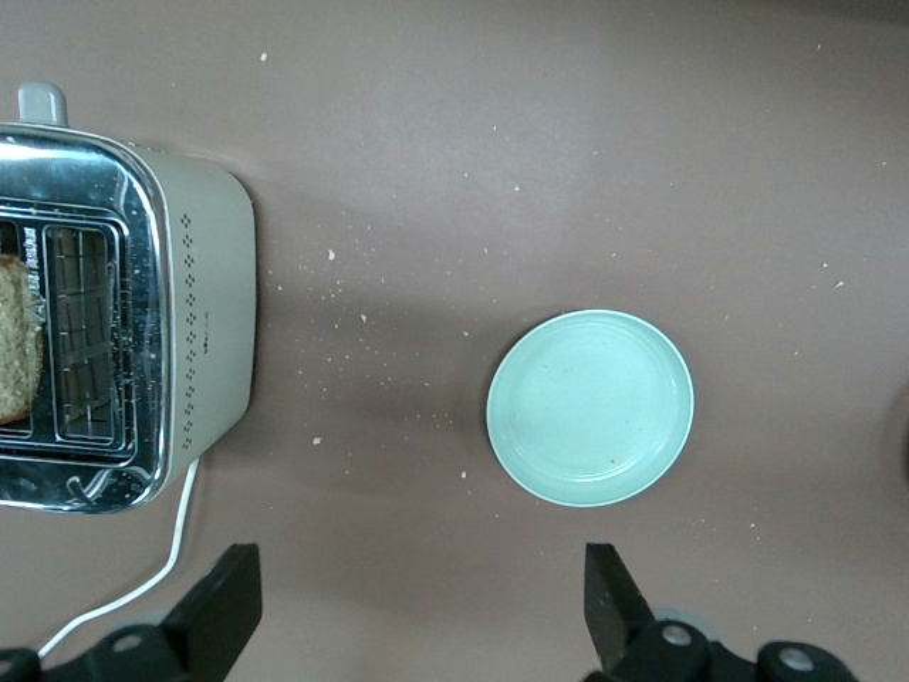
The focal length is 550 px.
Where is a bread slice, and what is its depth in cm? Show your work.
Location: (16, 343)
Edges: (20, 260), (20, 418)
Size in pixels = 418 − 260 = 158 px
Actual size ≈ 10.1 cm
Distance = focal length × actual size ÷ size in pixels = 550 × 10.1 ÷ 158 = 35.2 cm
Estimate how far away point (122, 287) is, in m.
0.332
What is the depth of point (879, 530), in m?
0.583
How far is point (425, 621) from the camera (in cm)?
59.9
